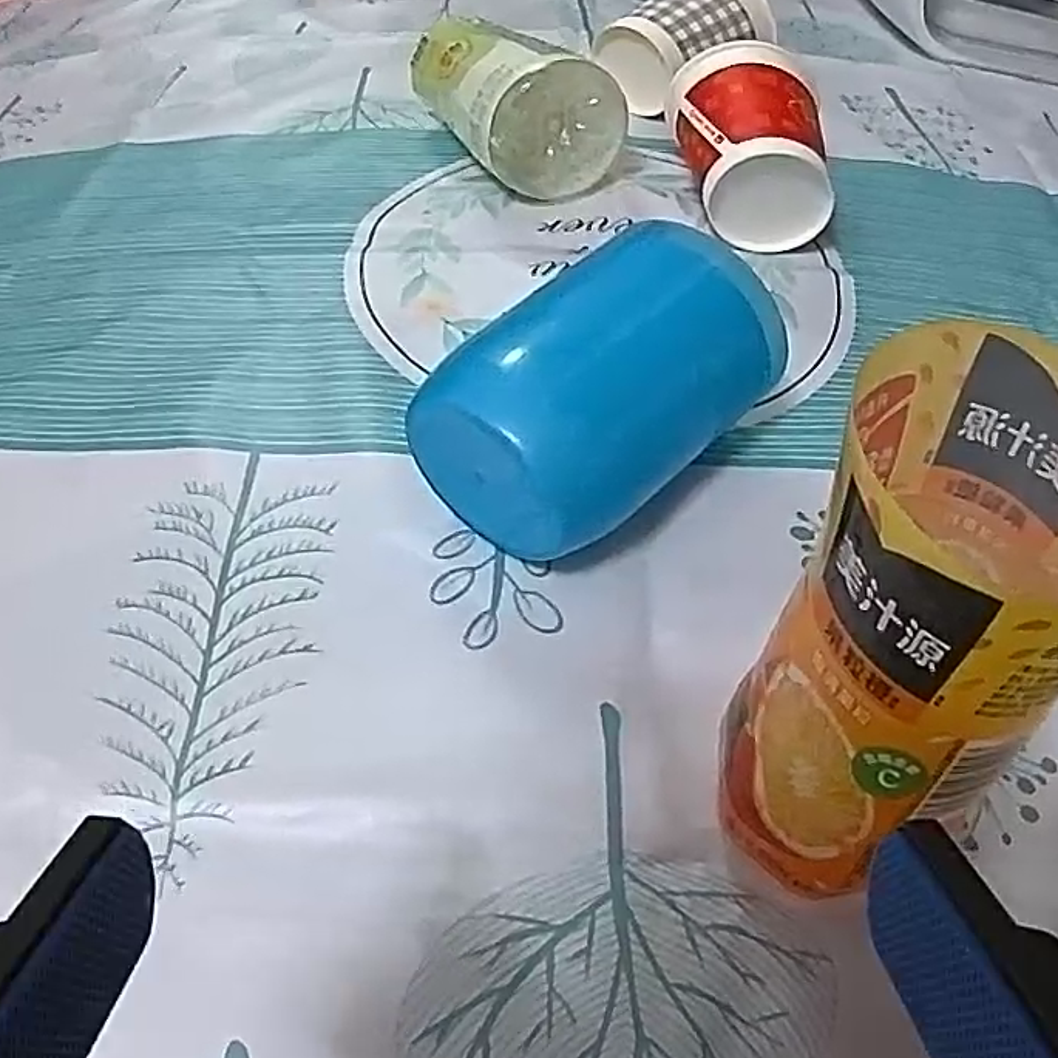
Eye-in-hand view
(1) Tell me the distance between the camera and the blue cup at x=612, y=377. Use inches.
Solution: In camera coordinates, the blue cup at x=612, y=377 has a depth of 9.6 inches.
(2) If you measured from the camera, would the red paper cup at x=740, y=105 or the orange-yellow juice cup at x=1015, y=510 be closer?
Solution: The nearer to the camera, of the red paper cup at x=740, y=105 and the orange-yellow juice cup at x=1015, y=510, is the orange-yellow juice cup.
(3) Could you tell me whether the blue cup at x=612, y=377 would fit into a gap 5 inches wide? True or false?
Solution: True.
